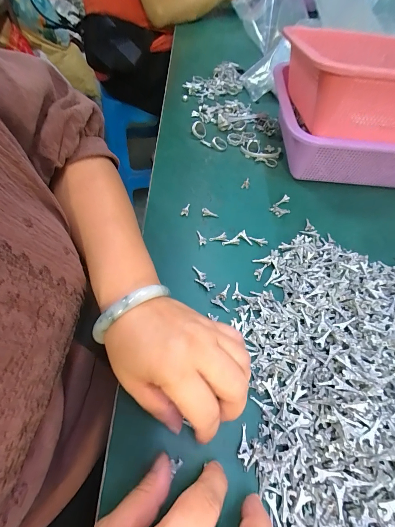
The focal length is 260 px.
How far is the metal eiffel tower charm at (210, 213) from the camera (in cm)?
33.7
